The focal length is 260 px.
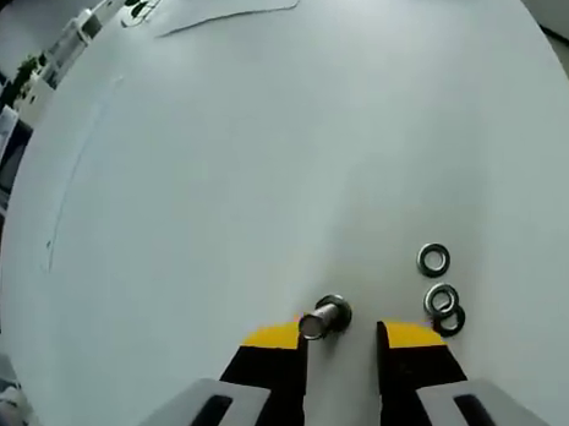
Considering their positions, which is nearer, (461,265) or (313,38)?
(461,265)

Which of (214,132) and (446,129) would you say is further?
(214,132)

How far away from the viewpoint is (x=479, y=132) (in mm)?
133

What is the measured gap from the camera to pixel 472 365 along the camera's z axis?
9.7cm

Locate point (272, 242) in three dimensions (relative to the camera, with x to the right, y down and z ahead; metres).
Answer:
(-0.007, 0.018, 0.153)

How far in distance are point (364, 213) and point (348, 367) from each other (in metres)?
0.09

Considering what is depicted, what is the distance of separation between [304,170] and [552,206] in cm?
17.5

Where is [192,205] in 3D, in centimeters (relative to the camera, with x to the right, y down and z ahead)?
(-6.6, -0.5, 17.8)

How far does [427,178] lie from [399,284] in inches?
2.59

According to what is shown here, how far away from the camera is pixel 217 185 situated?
176mm

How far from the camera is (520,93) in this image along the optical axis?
0.13m

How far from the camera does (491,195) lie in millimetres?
121

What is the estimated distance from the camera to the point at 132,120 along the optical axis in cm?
24.0

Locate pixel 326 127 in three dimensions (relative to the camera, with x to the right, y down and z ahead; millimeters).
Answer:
(27, -57, 166)

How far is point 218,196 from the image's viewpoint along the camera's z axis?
173 millimetres

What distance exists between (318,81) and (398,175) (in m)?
0.10

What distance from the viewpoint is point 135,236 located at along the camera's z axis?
18.8 cm

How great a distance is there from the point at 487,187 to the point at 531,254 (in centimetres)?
5.3

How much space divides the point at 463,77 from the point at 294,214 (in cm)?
17.1

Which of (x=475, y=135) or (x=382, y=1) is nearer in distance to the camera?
(x=475, y=135)

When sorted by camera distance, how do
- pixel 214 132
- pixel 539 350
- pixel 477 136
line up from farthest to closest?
1. pixel 214 132
2. pixel 477 136
3. pixel 539 350

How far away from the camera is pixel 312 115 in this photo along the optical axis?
172 millimetres

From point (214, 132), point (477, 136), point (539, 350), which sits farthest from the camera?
point (214, 132)
